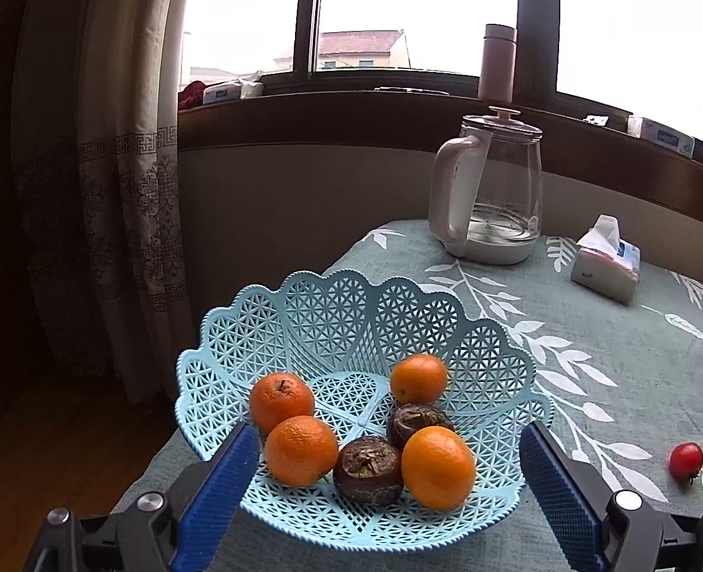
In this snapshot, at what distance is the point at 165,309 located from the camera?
89.5 cm

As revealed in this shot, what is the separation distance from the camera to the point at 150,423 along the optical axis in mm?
1062

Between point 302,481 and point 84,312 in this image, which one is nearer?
point 302,481

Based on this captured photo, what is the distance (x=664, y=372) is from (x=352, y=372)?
31.6cm

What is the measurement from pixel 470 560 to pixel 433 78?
33.20 inches

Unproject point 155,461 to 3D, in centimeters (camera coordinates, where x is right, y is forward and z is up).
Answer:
(-13.3, 19.6, -11.0)

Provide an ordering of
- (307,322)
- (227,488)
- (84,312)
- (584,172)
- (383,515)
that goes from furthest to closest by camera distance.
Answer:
(84,312)
(584,172)
(307,322)
(383,515)
(227,488)

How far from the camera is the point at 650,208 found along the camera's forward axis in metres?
0.523

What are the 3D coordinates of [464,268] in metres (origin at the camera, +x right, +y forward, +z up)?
(0.140, 0.444, 0.023)

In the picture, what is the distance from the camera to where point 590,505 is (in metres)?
0.059

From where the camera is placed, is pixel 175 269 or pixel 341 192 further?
pixel 175 269

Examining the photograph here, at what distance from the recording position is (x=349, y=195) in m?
0.752

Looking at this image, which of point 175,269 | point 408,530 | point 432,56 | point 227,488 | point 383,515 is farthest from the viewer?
point 175,269

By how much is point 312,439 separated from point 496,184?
0.407m

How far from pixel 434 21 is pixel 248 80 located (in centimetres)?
47.4

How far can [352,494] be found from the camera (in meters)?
0.167

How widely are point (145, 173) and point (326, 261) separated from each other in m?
0.494

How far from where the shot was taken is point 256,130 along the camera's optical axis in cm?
76.9

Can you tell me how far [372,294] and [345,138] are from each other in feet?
1.693

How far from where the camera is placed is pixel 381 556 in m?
0.148

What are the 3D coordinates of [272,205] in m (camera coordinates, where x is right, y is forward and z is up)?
(-0.184, 0.826, 0.189)

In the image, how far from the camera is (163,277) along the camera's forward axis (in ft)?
2.851

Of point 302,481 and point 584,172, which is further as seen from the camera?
point 584,172
